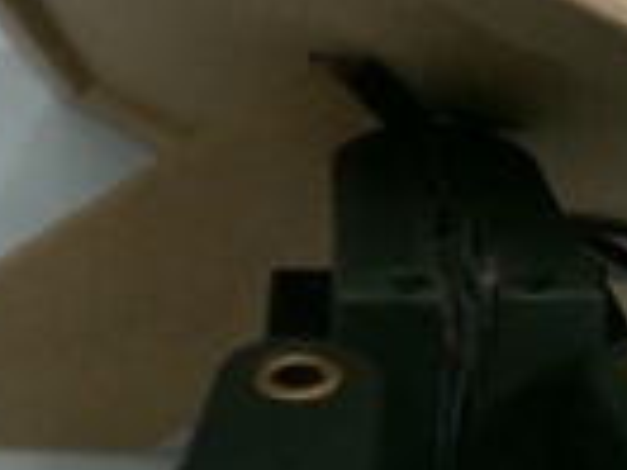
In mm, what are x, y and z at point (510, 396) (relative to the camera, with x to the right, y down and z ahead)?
(13, 11, 71)

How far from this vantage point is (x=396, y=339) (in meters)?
0.071

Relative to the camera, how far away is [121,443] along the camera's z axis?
5.65 inches

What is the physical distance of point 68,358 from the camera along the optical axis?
0.131m

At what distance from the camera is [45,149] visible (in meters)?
0.179

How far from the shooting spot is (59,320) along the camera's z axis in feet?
0.421

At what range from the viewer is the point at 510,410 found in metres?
0.071

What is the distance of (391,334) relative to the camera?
0.233 ft

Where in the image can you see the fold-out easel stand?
(106, 301)

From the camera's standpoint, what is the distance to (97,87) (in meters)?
0.175
